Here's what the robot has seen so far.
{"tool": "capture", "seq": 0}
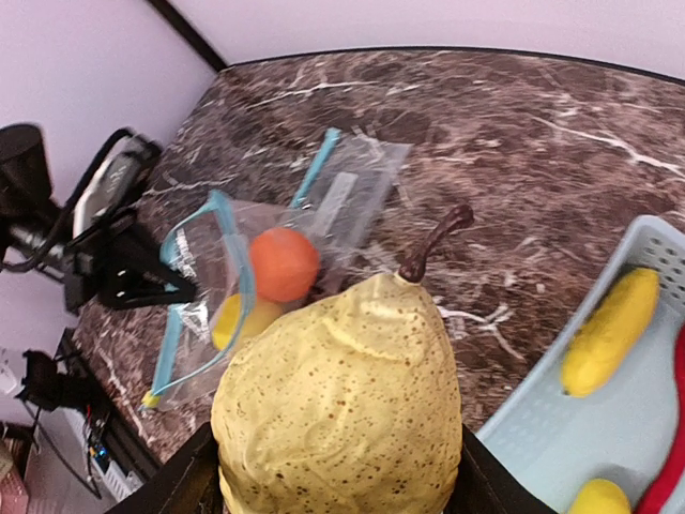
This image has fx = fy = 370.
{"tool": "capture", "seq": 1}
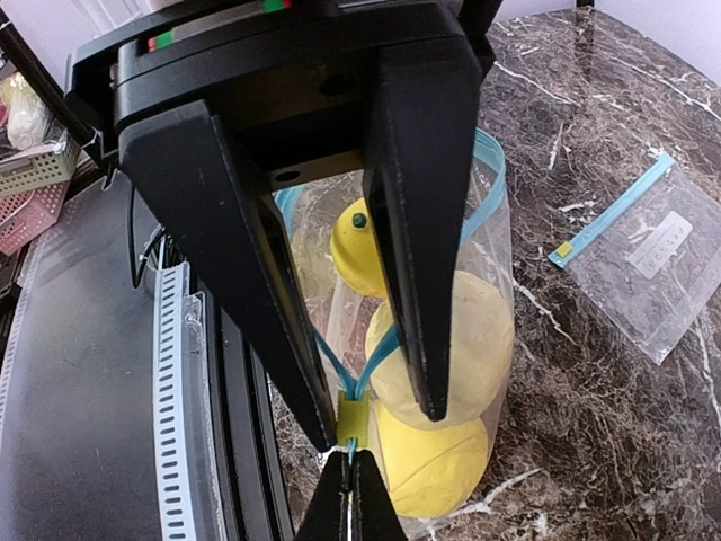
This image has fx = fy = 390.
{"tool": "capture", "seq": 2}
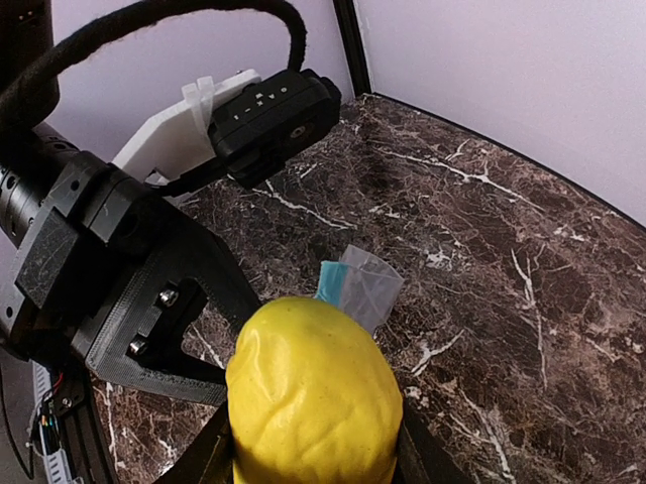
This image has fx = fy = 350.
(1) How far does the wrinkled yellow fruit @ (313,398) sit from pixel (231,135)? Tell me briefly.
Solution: Approximately 0.092 meters.
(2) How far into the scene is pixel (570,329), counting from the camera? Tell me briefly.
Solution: It's roughly 0.285 meters from the lens.
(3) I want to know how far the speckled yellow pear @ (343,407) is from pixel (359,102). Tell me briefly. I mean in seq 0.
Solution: It comes to 0.508 meters.
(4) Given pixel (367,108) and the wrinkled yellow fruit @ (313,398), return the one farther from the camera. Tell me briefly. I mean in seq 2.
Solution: It's pixel (367,108).
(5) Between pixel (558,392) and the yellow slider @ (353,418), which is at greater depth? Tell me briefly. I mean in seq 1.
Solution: Pixel (558,392) is the more distant one.
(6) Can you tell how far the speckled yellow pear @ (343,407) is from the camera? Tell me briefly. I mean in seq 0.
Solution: Estimated at 0.063 meters.
